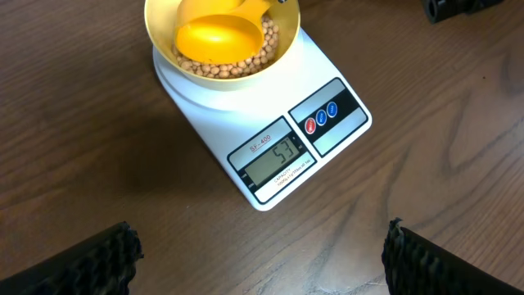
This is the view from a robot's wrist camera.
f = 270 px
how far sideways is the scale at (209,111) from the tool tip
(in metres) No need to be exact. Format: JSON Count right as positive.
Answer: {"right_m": -0.05}
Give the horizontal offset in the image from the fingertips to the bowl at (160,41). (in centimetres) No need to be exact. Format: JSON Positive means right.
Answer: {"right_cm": -8}
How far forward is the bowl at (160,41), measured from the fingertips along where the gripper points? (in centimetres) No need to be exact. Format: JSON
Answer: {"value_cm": 15}
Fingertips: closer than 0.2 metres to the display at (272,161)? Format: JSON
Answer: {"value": true}
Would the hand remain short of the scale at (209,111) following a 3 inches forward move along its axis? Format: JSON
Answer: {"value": true}
